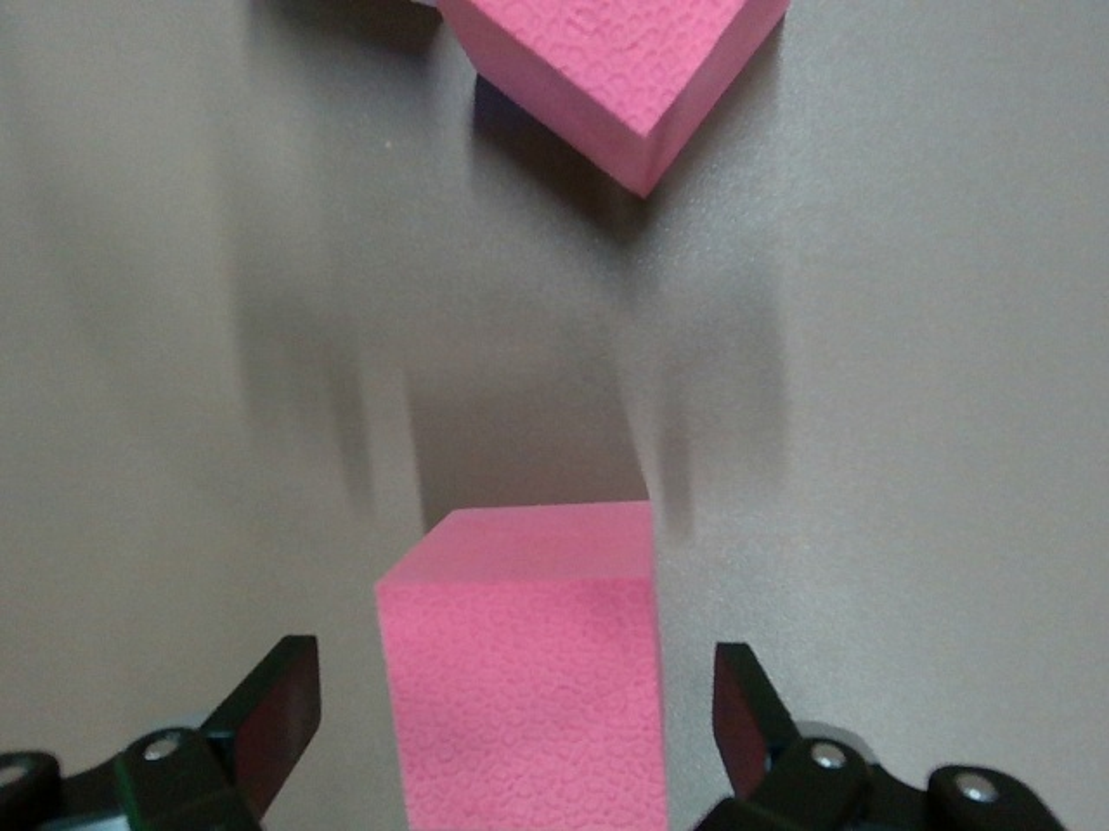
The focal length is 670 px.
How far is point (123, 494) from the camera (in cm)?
21.8
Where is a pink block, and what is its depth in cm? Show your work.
Location: (517, 613)
Edges: (388, 679), (658, 665)
Span in pixels = √((658 − 388)² + (679 − 665)²) = 270 px
Real span ≈ 5.8 cm
Depth = focal length × real span / span in pixels = 670 × 5.8 / 270 = 14.4 cm
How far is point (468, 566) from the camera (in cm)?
15.0
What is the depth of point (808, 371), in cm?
18.6
